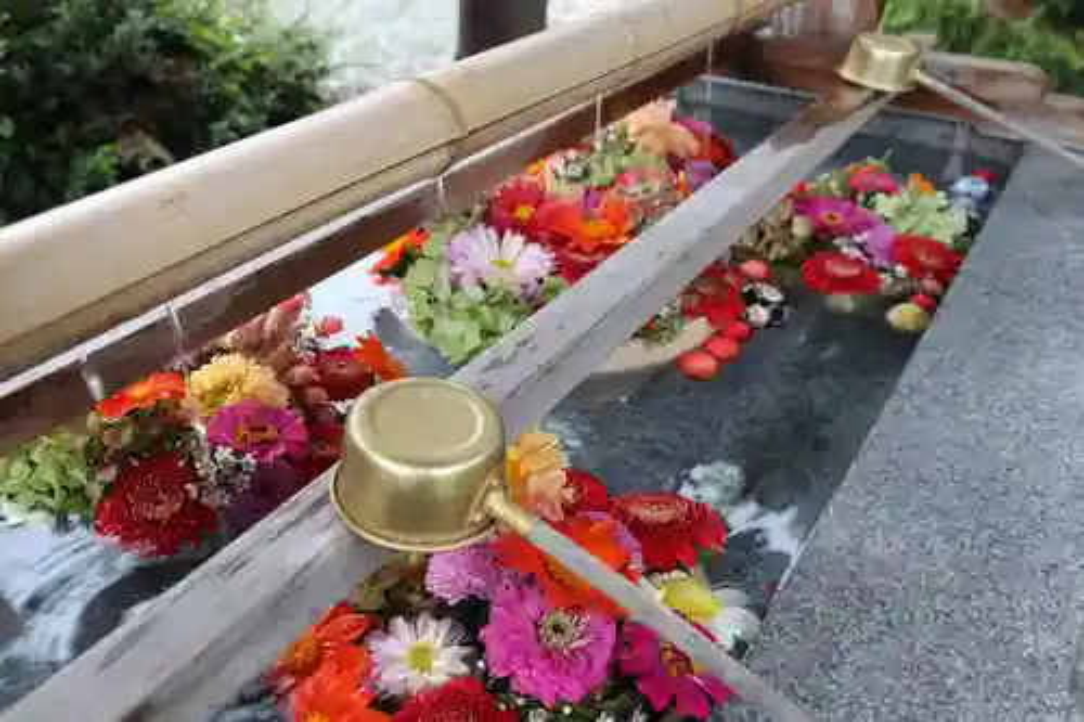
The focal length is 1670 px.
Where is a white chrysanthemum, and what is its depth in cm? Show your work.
Position in the image: (417, 653)
Edges: (373, 664), (469, 647)
Span in pixels = sqrt((469 - 373)^2 + (664 - 647)^2) = 97 px
Real span: about 5.6 cm
Depth = focal length * real span / span in pixels = 1670 * 5.6 / 97 = 96.4 cm
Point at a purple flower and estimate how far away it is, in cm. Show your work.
Position in the image: (547, 645)
Edges: (491, 614), (608, 677)
Span in pixels = sqrt((608 - 491)^2 + (677 - 614)^2) = 133 px
Real span: about 7.5 cm
Depth = focal length * real span / span in pixels = 1670 * 7.5 / 133 = 94.2 cm
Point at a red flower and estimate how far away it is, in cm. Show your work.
Position in the image: (560, 575)
Edges: (501, 560), (631, 562)
Span in pixels = sqrt((631 - 501)^2 + (562 - 560)^2) = 130 px
Real span: about 7.6 cm
Depth = focal length * real span / span in pixels = 1670 * 7.6 / 130 = 97.6 cm
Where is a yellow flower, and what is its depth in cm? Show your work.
Position in the image: (237, 384)
Edges: (189, 380), (289, 391)
Span in pixels = sqrt((289 - 189)^2 + (391 - 380)^2) = 101 px
Real span: about 6.7 cm
Depth = focal length * real span / span in pixels = 1670 * 6.7 / 101 = 110.8 cm
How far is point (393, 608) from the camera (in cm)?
99.3
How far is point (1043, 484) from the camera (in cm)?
106.3
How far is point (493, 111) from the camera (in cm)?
96.6
